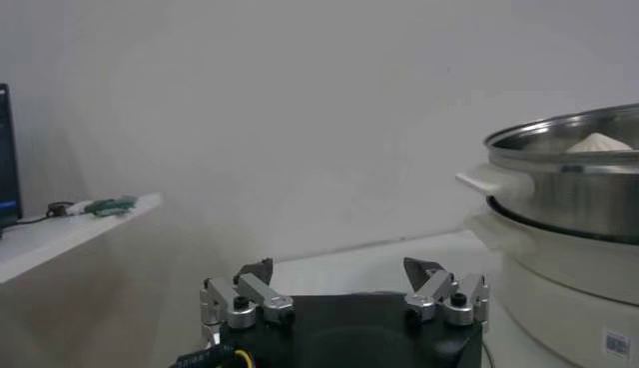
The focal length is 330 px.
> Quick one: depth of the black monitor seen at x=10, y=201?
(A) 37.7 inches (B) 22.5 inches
B
